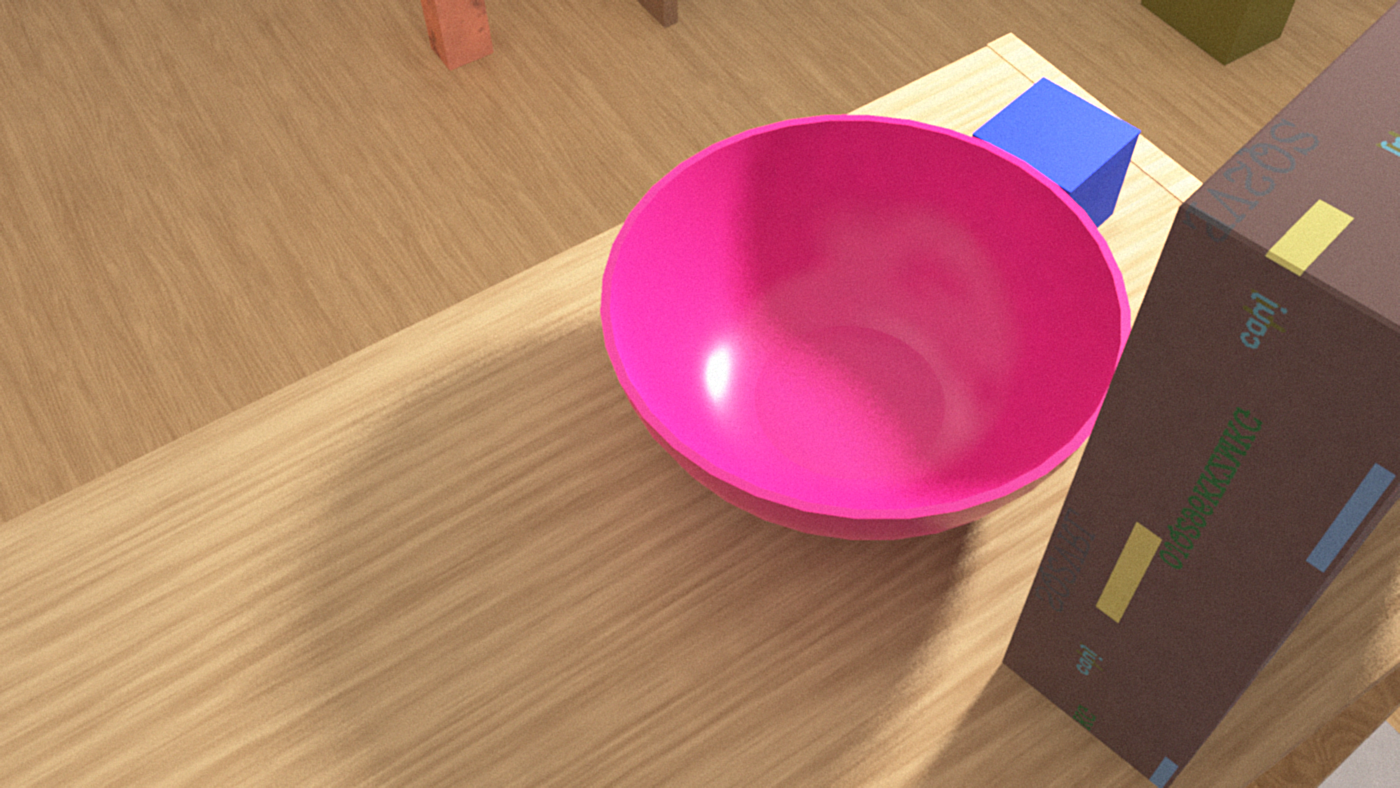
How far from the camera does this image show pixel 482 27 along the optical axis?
2.530m

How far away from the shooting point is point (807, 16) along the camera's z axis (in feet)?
8.678

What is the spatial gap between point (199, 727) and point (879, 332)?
25.6 centimetres

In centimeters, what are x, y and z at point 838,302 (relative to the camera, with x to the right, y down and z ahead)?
(5.0, -3.3, 47.7)

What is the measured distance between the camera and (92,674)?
402 mm

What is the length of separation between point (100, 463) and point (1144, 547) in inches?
78.87

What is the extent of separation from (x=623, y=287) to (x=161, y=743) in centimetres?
19.4

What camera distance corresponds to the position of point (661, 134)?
2449 millimetres

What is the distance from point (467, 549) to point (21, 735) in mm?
140

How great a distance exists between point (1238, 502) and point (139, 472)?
0.344 m

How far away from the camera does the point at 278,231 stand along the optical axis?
7.604 ft

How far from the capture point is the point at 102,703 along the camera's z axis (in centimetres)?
39.7

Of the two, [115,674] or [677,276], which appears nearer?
[115,674]

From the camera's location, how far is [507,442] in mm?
450

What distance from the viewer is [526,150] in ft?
7.969

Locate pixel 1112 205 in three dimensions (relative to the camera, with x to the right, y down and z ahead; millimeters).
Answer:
(156, -71, 502)

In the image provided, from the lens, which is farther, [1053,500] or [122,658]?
[1053,500]

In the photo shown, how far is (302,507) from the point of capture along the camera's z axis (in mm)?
436

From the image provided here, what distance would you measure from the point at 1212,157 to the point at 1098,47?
343 mm

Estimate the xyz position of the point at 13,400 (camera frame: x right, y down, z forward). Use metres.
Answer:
(-1.091, 0.010, 2.107)
